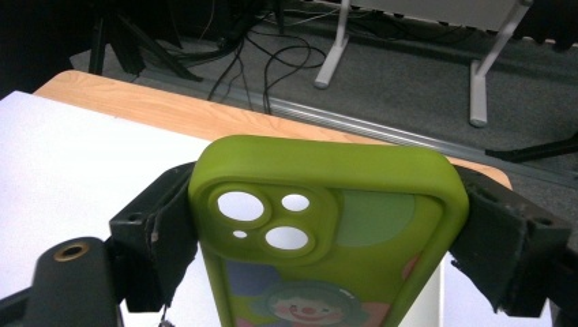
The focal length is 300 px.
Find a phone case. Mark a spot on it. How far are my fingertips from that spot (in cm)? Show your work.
Where the fingertips would meet: pixel (311, 180), depth ≈ 11.2 cm
Phone case: pixel (330, 220), depth ≈ 7.6 cm
Forward = object depth - fingertip depth = 7.6 - 11.2 = -3.6 cm
Right of the fingertips ≈ 0.2 cm
Down from the fingertips ≈ 0.8 cm
Straight-line distance = sqrt(forward^2 + right^2 + down^2) = sqrt((-3.6)^2 + 0.2^2 + 0.8^2) = 3.7 cm
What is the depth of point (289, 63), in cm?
162.4
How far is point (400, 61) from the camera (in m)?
1.631
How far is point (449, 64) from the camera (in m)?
1.618
